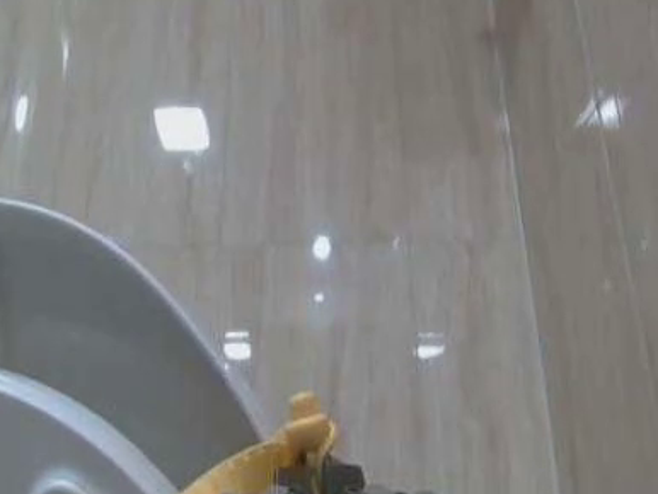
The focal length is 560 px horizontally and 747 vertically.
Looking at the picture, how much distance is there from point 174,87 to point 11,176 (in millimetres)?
304

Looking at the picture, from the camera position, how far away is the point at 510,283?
0.832m

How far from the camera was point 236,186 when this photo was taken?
91.9 cm

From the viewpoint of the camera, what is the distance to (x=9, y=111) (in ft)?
3.202

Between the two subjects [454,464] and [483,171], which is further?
[483,171]

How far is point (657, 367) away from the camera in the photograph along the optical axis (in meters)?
0.496

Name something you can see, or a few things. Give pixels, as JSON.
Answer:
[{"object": "yellow tag", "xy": [259, 465]}, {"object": "lid", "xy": [4, 288]}]

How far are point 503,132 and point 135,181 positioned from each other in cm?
61.7

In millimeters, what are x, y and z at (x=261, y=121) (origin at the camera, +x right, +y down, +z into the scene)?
(-117, -161, 967)

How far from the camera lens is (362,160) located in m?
0.932

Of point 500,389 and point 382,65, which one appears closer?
point 500,389

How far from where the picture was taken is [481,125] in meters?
0.950

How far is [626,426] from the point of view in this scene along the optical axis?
0.549 metres

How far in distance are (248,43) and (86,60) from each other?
30.1cm

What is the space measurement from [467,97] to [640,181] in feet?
1.531

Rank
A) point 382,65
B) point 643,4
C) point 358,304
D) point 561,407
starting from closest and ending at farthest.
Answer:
point 643,4 < point 561,407 < point 358,304 < point 382,65

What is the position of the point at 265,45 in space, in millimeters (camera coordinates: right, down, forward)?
(-118, -275, 1030)

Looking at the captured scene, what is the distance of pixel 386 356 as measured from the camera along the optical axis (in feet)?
2.634
